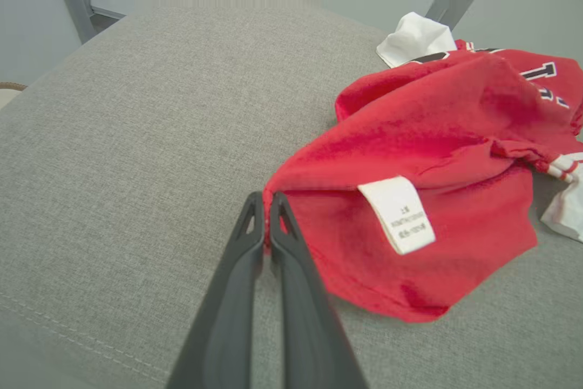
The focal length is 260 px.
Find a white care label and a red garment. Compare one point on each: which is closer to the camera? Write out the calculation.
White care label: at (406, 234), depth ≈ 10.5 cm
Red garment: at (447, 119), depth ≈ 17.3 cm
Depths: 10.5 < 17.3
Closer: white care label
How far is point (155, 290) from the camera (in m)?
0.164
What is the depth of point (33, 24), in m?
0.527
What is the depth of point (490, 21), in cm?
56.9
